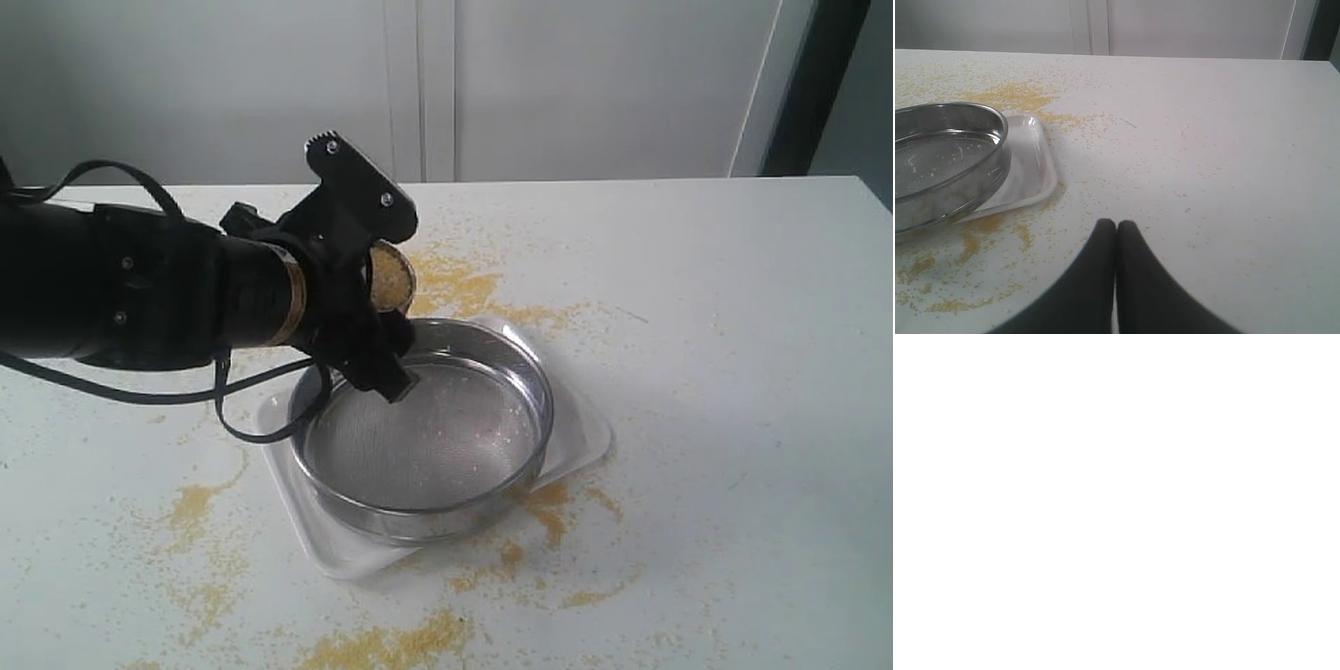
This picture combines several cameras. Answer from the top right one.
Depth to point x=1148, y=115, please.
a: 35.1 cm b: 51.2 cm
b
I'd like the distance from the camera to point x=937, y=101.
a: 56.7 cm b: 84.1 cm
a
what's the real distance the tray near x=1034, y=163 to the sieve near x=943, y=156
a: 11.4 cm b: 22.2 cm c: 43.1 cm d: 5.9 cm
a
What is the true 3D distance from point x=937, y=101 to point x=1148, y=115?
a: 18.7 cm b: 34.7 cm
b
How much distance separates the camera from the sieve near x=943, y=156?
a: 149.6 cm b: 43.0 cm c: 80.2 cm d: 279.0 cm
b
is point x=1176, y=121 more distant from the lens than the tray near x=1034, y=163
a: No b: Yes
b
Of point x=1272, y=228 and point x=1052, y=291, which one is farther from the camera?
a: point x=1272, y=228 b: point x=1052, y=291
a
